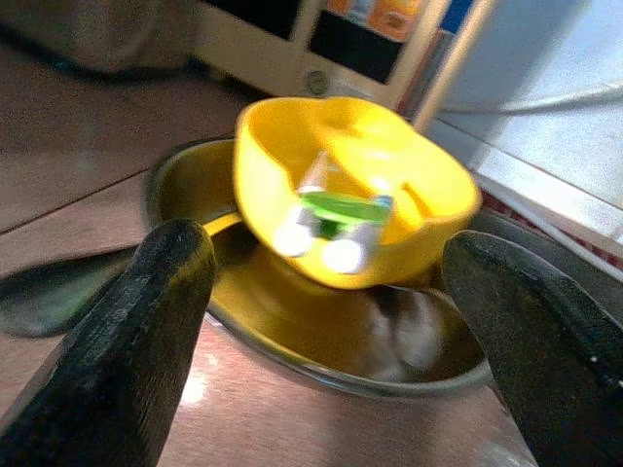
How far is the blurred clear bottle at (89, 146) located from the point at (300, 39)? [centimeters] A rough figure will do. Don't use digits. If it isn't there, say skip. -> skip
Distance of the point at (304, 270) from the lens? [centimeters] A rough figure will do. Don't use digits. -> sixteen centimetres
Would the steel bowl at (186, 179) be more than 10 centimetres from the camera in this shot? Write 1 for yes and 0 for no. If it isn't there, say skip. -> 1
